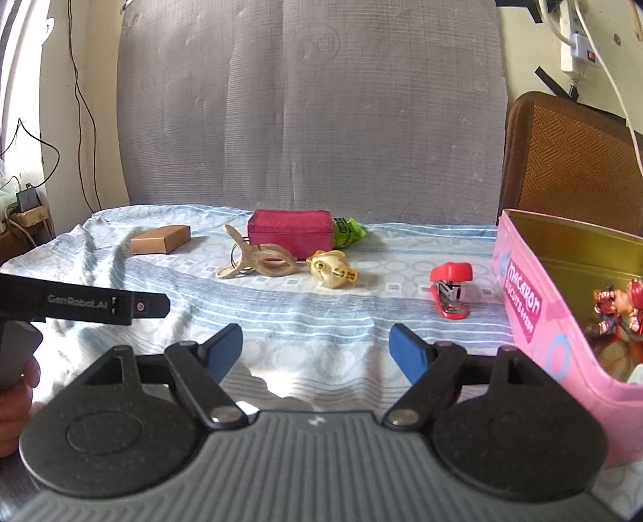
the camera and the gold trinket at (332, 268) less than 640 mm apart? yes
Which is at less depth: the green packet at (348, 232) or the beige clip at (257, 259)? the beige clip
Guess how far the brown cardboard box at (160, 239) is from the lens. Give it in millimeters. 353 mm
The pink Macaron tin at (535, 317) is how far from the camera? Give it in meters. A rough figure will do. 0.16 m
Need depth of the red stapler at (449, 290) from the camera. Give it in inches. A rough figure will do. 9 in
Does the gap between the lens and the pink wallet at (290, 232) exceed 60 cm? no
